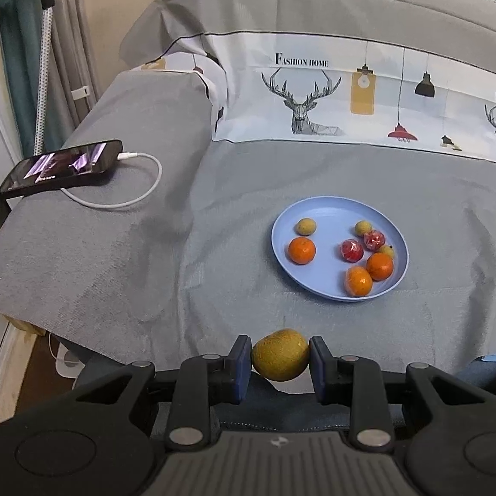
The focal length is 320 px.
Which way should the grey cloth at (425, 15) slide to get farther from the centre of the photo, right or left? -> Right.
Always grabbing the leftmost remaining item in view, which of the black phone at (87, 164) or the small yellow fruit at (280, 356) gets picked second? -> The small yellow fruit.
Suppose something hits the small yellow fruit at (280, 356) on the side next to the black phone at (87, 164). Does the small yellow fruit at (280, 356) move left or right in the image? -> Right.
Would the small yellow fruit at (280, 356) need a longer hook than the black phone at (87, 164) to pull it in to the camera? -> No.
